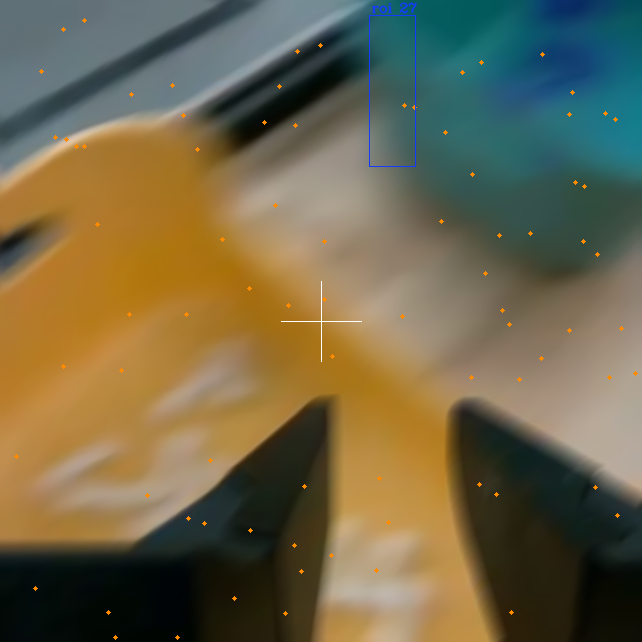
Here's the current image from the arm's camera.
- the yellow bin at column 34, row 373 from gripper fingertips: 153 millimetres
